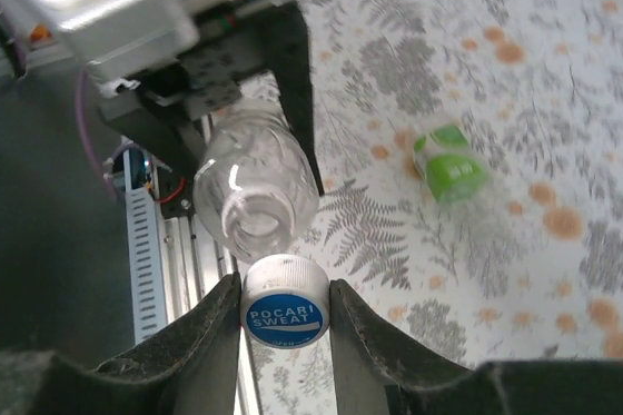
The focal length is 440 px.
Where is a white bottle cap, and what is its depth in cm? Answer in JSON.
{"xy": [285, 290], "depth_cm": 13.1}
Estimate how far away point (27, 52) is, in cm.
73.7
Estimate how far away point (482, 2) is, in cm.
65.3
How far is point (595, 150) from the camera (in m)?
0.529
